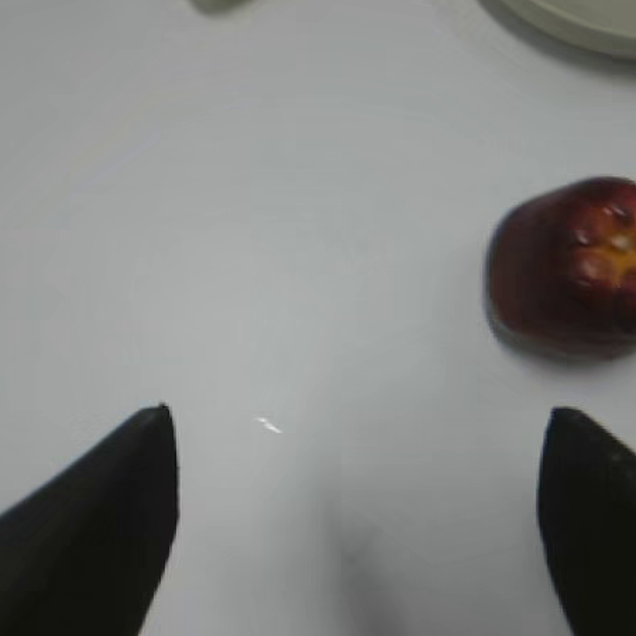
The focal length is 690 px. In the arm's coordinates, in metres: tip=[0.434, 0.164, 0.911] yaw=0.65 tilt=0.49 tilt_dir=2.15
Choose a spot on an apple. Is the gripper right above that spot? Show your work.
Apple: at (588, 264)
Where the gripper would land: (335, 417)
Offset right in the picture ≈ 0.072 m
Offset up in the picture ≈ 0.048 m
Picture right, in the arm's axes = (cos(yaw), sin(yaw)) = (cos(0.65), sin(0.65)) = (0.796, 0.605)
Picture up, in the arm's axes = (-sin(yaw), cos(yaw)) = (-0.605, 0.796)
Move = offset right × picture right + offset up × picture up = 0.072 × (0.796, 0.605) + 0.048 × (-0.605, 0.796) = (0.028, 0.082) m
Goal = tip + move = (0.434, 0.164) + (0.028, 0.082) = (0.462, 0.246) m
Distance to move = √(0.028² + 0.082²) = 0.087 m
Lined up (within 0.02 m)? 0.087 ≥ 0.02, so no
